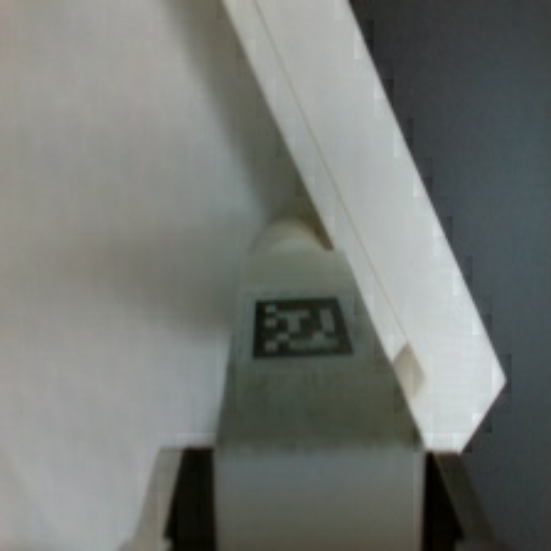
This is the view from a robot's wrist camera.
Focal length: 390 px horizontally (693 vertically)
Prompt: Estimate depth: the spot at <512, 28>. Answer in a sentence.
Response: That's 14.2 centimetres.

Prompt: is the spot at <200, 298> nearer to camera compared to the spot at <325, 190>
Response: No.

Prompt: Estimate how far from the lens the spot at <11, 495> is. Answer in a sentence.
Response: Its depth is about 15.0 centimetres.

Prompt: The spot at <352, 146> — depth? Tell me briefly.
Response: Looks like 11.5 centimetres.

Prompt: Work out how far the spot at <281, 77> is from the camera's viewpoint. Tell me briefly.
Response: Roughly 11.2 centimetres from the viewpoint.

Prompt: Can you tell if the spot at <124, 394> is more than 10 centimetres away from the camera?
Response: Yes.

